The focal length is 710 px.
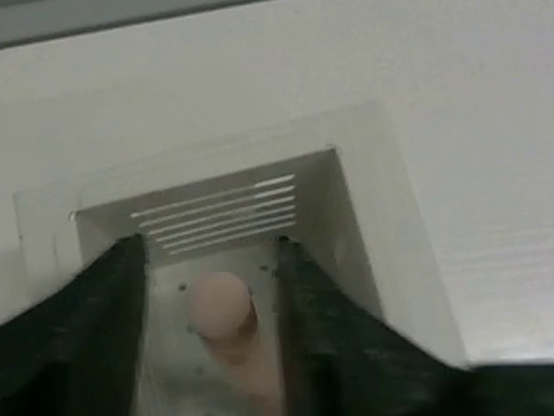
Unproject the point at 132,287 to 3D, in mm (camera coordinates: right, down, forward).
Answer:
(-28, 15, 138)

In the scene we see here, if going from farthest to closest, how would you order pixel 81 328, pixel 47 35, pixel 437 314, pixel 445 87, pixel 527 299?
pixel 47 35
pixel 445 87
pixel 527 299
pixel 437 314
pixel 81 328

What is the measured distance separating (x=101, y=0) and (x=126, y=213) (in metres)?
0.209

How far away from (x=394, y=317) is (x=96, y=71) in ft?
0.742

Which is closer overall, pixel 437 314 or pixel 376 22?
pixel 437 314

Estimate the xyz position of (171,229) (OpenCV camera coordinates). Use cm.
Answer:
(-3.3, 0.7, 22.2)

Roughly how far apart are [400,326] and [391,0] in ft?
0.702

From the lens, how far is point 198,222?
222mm

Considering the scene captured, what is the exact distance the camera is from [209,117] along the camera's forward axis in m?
0.337

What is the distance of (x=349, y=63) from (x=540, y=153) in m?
0.097

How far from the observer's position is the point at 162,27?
0.352m

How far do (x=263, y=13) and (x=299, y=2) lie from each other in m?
0.019

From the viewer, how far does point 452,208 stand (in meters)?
0.321

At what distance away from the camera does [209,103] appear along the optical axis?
13.36 inches

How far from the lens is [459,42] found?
1.116 ft

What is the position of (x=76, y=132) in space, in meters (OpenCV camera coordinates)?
(-0.098, -0.037, 0.340)

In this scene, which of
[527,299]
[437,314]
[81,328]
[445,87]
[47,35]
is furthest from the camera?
[47,35]

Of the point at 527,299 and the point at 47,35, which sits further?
the point at 47,35

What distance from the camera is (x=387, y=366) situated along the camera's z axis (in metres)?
0.082

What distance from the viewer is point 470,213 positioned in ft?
1.048

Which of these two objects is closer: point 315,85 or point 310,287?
point 310,287

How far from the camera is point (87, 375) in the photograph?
9.9 centimetres

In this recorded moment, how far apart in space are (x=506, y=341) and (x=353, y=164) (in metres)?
0.151
